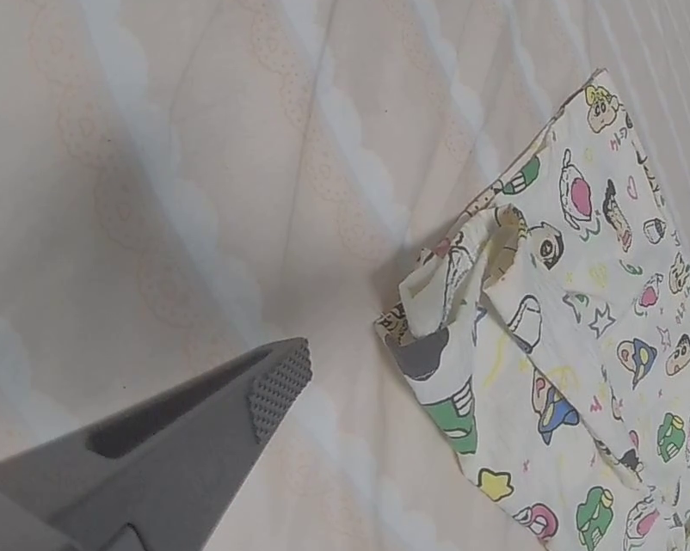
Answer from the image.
Between the spot at [204, 45] and the spot at [498, 6], the one lying at greater depth is the spot at [498, 6].
Between the spot at [496, 465] and the spot at [150, 11], the one lying at greater depth is the spot at [496, 465].
Between the spot at [635, 265] and the spot at [421, 107], the one lying at greater depth is the spot at [635, 265].
Relative to the camera, the spot at [319, 332] sits at a depth of nineteen centimetres.
Measured in 3D, the distance from the spot at [498, 6] to the spot at [150, 11] is twenty-one centimetres.
The spot at [496, 465] and the spot at [421, 107] are nineteen centimetres apart.
